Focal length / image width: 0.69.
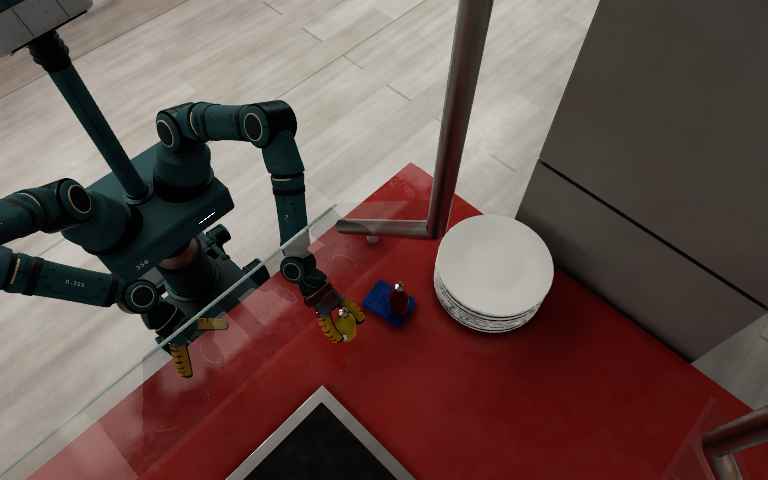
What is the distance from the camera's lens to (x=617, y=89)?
1038 mm

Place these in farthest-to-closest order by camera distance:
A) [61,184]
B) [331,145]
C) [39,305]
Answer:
[331,145], [39,305], [61,184]

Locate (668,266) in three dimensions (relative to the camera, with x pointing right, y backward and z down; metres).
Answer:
(0.657, -1.233, 0.061)

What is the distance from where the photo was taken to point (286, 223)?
4.019 ft

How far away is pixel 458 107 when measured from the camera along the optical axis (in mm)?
517

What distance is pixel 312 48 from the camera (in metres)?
3.343

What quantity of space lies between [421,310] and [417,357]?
0.133m

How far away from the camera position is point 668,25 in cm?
89.4

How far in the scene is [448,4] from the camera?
11.796 ft

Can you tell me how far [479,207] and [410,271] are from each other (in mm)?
1299

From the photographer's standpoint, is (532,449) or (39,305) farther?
(39,305)

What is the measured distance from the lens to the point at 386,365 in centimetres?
136.3

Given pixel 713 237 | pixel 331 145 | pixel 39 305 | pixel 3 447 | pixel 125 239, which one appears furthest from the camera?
pixel 331 145

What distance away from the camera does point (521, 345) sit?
4.579 feet

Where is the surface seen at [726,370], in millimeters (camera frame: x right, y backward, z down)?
(1461, -2278, 557)

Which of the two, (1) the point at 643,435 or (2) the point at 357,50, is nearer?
(1) the point at 643,435

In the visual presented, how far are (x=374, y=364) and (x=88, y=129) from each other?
0.895 metres

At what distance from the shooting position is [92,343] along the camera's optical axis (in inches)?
90.90

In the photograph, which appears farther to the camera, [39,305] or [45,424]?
[39,305]

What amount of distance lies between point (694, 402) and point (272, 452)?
103.4cm

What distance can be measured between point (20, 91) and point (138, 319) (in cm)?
175.9

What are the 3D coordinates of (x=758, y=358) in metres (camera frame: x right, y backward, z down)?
(1.618, -2.308, 0.512)

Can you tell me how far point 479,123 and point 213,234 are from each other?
1.652m
